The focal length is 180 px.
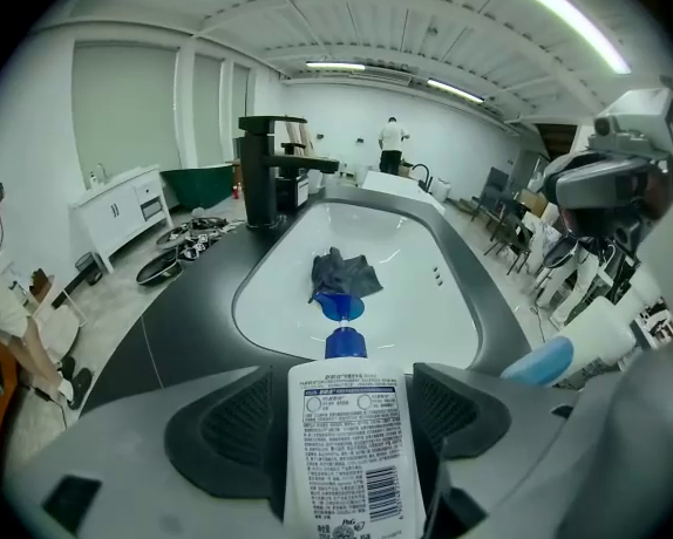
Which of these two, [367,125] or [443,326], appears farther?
[367,125]

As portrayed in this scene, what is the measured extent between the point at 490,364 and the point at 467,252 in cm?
26.3

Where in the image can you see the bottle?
(347,451)

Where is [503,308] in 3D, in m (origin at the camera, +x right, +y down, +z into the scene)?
(0.249, 0.056, 0.199)

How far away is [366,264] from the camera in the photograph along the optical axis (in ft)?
1.49

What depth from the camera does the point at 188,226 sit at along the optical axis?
158.8cm

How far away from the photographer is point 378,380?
8.9 centimetres

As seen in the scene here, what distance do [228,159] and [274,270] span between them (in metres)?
4.10

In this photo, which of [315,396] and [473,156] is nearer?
[315,396]

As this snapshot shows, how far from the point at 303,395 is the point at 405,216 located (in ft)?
1.62

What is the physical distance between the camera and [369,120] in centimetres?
349.9

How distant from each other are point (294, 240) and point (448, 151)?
16.614 ft

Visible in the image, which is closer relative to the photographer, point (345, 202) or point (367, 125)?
point (345, 202)

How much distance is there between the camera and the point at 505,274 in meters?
1.88

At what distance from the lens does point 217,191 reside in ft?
7.62

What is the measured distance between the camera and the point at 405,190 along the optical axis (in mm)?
1725

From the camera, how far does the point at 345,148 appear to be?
4.01 meters

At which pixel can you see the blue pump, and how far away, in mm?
[341, 343], 115 mm

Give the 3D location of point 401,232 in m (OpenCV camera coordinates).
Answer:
(0.174, -0.101, 0.456)
